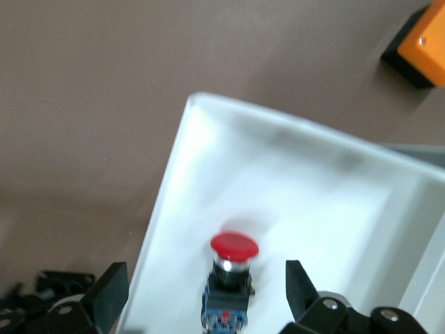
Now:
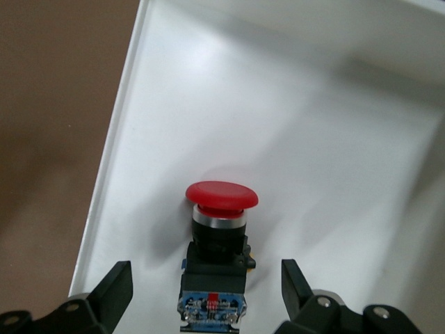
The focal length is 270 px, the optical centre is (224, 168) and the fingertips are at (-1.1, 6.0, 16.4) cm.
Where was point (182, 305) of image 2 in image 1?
[204, 317]
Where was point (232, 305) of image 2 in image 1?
[238, 318]
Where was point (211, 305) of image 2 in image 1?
[224, 318]
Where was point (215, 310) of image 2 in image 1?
[226, 321]
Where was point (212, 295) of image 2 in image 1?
[225, 311]
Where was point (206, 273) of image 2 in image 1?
[222, 297]
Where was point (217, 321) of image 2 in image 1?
[227, 329]
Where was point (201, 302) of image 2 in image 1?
[217, 316]
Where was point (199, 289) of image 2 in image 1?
[216, 307]
